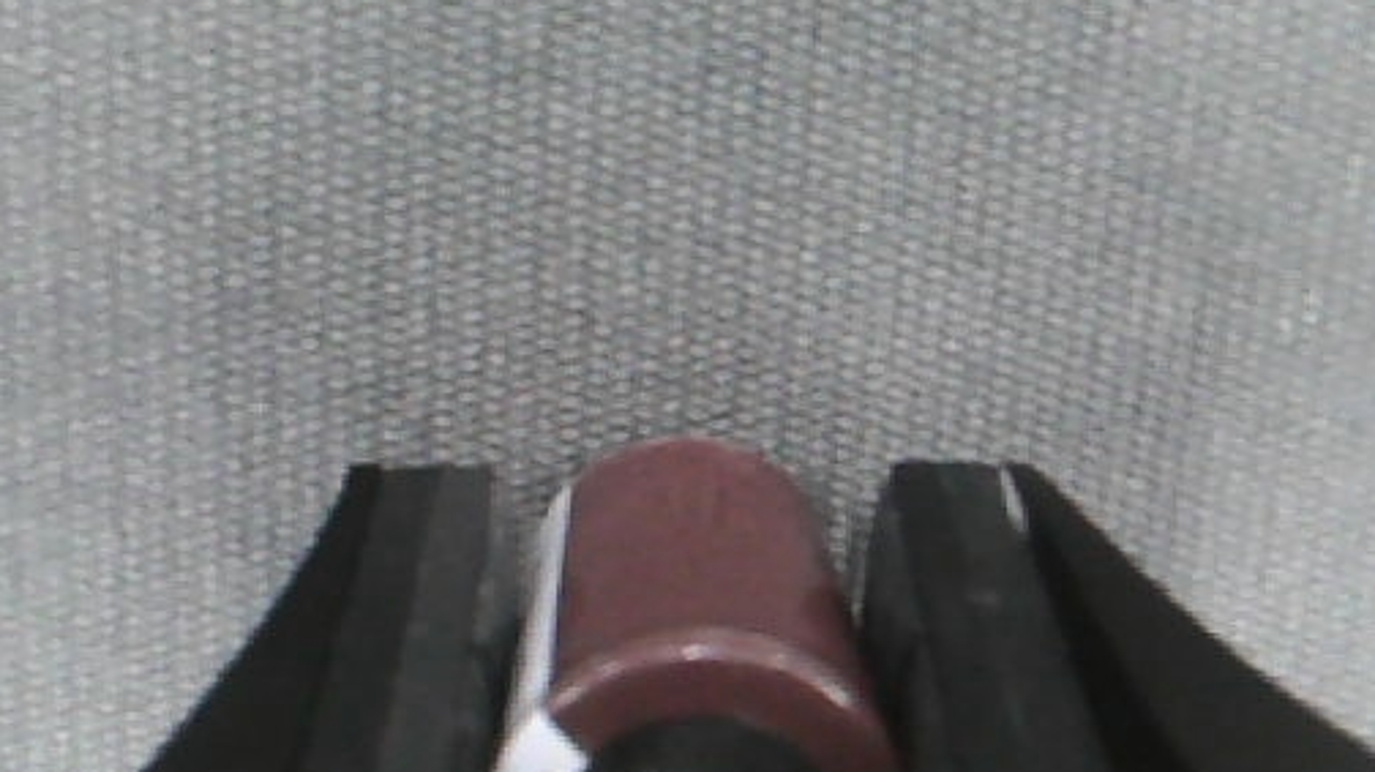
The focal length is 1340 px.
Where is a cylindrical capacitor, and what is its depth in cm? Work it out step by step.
Location: (694, 751)
Opposite edges: (516, 669), (860, 669)
Size in the image = 860 - 516 = 344 px
Real size ≈ 2.4 cm
Depth = focal length * real size / size in the image = 1340 * 2.4 / 344 = 9.3 cm
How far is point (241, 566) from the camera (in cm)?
13.1
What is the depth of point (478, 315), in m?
0.128
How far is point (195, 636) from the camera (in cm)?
13.2
